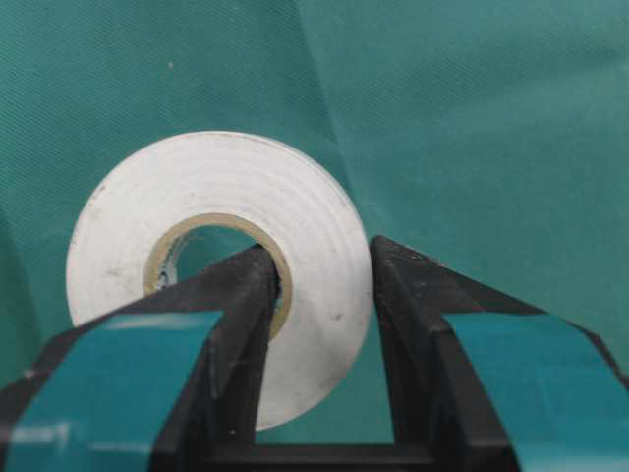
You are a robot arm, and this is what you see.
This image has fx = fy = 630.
Question: I need to know which is nearer the camera, the white tape at (322, 236) or the spot at pixel (475, 27).
Answer: the white tape at (322, 236)

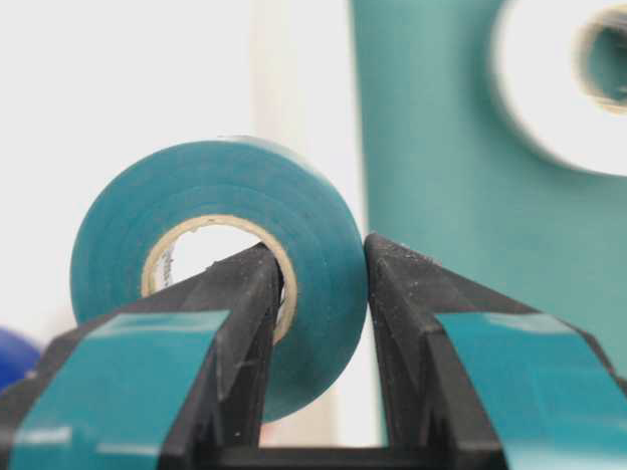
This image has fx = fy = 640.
Question: I need to know which is nearer the camera, the spot at pixel (362, 32) or the spot at pixel (501, 427).
Answer: the spot at pixel (501, 427)

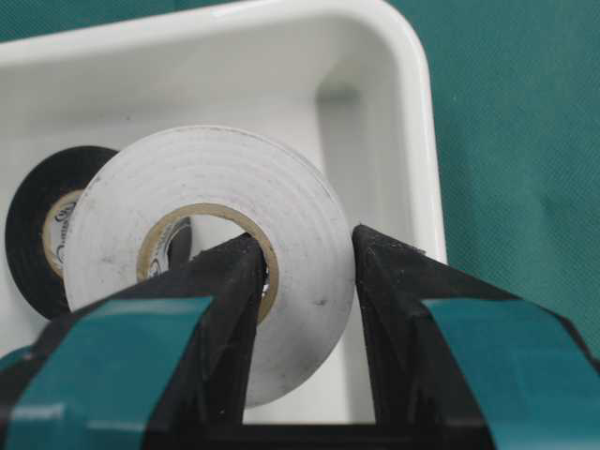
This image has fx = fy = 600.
Question: I need to know which is nearer the camera, the spot at pixel (347, 248) or the case at (412, 123).
Answer: the spot at pixel (347, 248)

